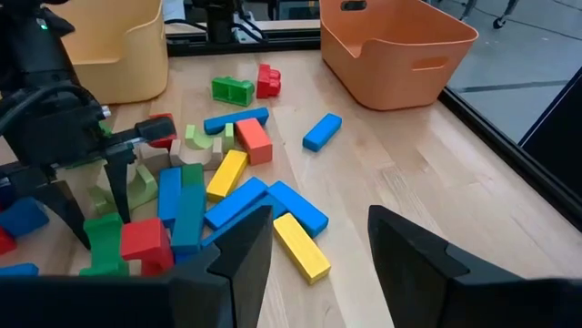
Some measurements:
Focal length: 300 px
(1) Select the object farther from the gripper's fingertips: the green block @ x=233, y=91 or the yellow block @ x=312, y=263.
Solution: green block
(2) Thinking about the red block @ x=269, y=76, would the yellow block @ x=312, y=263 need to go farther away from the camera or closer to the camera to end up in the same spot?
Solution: farther
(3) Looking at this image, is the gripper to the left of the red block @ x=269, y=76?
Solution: no
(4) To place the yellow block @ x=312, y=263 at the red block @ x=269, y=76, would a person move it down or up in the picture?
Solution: up
